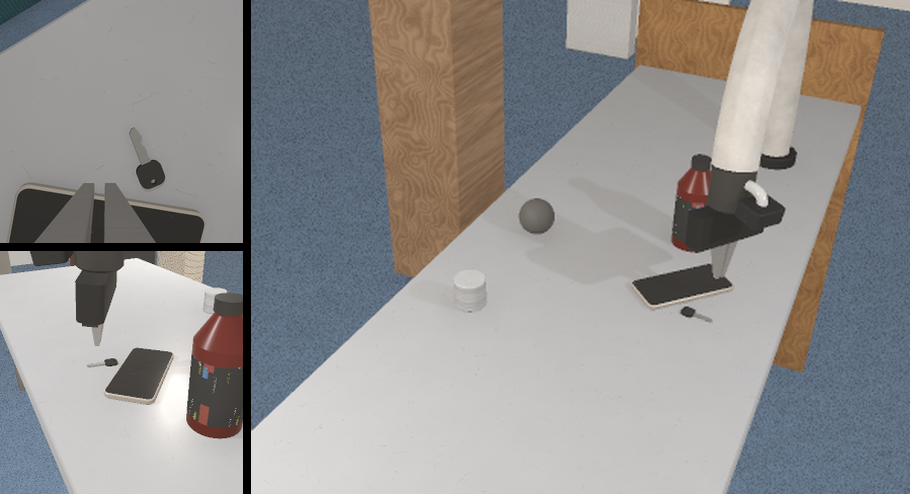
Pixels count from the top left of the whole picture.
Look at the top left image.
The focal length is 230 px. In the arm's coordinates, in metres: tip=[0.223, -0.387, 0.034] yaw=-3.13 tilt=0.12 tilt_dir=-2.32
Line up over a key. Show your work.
Key: pixel (146, 165)
Spot straight below the gripper: (96, 161)
Gap right in the image ≈ 0.037 m
Gap up in the image ≈ -0.003 m
Image right, in the arm's axes = (cos(yaw), sin(yaw)) = (cos(-3.13), sin(-3.13)) = (-1.000, -0.012)
Image up, in the arm's axes = (-sin(yaw), cos(yaw)) = (0.012, -1.000)
Move = gap right × image right + gap up × image up = 0.037 × (-1.000, -0.012) + (-0.003) × (0.012, -1.000) = (-0.037, 0.003) m
Target = tip + move = (0.223, -0.387) + (-0.037, 0.003) = (0.186, -0.384) m
Length of the move = √((-0.037)² + 0.003²) = 0.037 m
Lined up before moving (within 0.02 m)? 0.037 ≥ 0.02, so no
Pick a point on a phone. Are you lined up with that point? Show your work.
Phone: pixel (52, 198)
Spot straight below the gripper: (96, 161)
Gap right in the image ≈ -0.031 m
Gap up in the image ≈ -0.024 m
Image right, in the arm's axes = (cos(yaw), sin(yaw)) = (cos(-3.13), sin(-3.13)) = (-1.000, -0.012)
Image up, in the arm's axes = (-sin(yaw), cos(yaw)) = (0.012, -1.000)
Move = gap right × image right + gap up × image up = -0.031 × (-1.000, -0.012) + (-0.024) × (0.012, -1.000) = (0.031, 0.024) m
Target = tip + move = (0.223, -0.387) + (0.031, 0.024) = (0.254, -0.363) m
Length of the move = √(0.031² + 0.024²) = 0.039 m
Lined up (within 0.02 m)? 0.039 ≥ 0.02, so no
